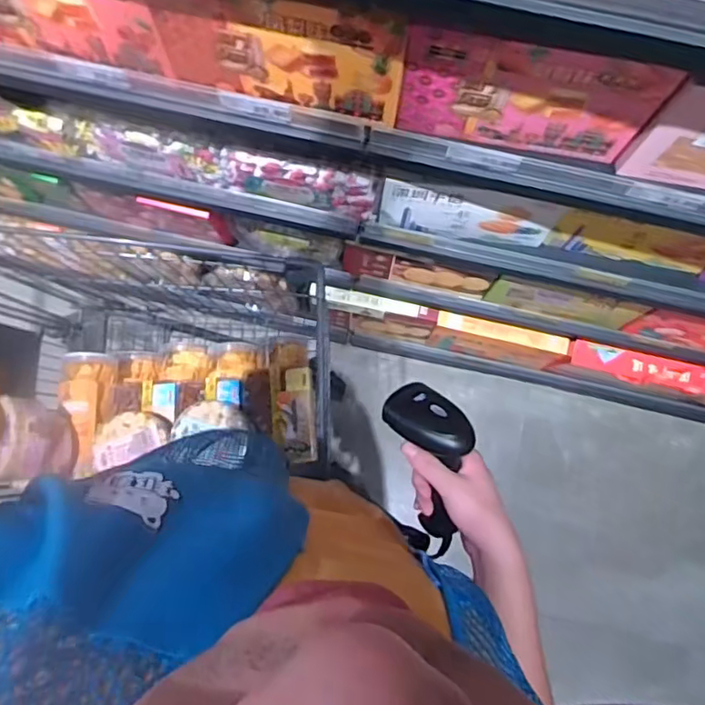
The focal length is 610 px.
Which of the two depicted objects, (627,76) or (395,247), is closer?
(627,76)

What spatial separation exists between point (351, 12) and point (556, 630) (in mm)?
1493

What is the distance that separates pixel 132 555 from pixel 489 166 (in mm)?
670

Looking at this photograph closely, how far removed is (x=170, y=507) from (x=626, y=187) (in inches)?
27.32

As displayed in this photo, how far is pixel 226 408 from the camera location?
1.049 m

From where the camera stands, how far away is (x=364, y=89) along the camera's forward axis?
28.60 inches

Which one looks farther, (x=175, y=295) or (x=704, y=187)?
(x=175, y=295)

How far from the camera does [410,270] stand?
1242 millimetres

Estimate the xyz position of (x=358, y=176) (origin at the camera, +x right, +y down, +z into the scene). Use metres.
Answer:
(0.009, -0.270, 0.932)

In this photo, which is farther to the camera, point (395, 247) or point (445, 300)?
point (445, 300)

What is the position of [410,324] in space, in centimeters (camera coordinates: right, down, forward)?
(14.2, -6.8, 149.3)

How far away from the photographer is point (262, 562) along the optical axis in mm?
323

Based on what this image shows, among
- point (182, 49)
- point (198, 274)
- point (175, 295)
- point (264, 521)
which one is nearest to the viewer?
point (264, 521)

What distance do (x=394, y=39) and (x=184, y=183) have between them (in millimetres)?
543

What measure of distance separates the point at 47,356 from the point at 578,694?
1487 millimetres

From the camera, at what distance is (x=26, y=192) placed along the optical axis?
4.434 ft

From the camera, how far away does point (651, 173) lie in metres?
0.774

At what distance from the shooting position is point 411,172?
0.869 meters

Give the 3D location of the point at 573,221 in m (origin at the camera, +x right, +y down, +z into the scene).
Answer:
(0.359, -0.213, 0.983)

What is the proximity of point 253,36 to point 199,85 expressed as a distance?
0.462ft

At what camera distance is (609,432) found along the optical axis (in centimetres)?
168.3

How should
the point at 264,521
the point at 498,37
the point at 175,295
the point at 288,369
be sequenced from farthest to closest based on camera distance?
the point at 175,295 → the point at 288,369 → the point at 498,37 → the point at 264,521

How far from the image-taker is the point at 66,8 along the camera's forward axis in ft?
2.301
